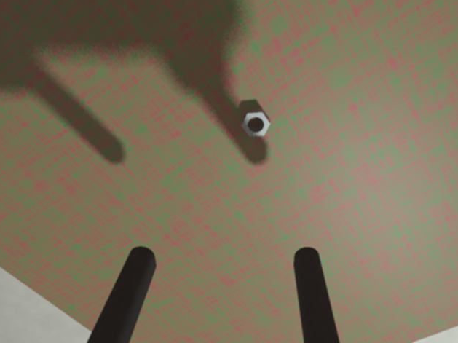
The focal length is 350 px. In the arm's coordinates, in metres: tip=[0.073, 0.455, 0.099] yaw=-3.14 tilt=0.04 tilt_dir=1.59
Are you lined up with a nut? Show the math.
Nut: pixel (253, 129)
Spot straight below the gripper: (231, 199)
Error right in the image ≈ 0.013 m
Error up in the image ≈ 0.047 m
Image right, in the arm's axes = (cos(yaw), sin(yaw)) = (cos(-3.14), sin(-3.14)) = (-1.000, -0.002)
Image up, in the arm's axes = (-sin(yaw), cos(yaw)) = (0.002, -1.000)
Move = error right · image right + error up · image up = 0.013 · (-1.000, -0.002) + 0.047 · (0.002, -1.000) = (-0.013, -0.047) m
Target = tip + move = (0.073, 0.455) + (-0.013, -0.047) = (0.060, 0.408) m
Length of the move = √((-0.013)² + (-0.047)²) = 0.049 m
Lined up (within 0.02 m)? 0.049 ≥ 0.02, so no
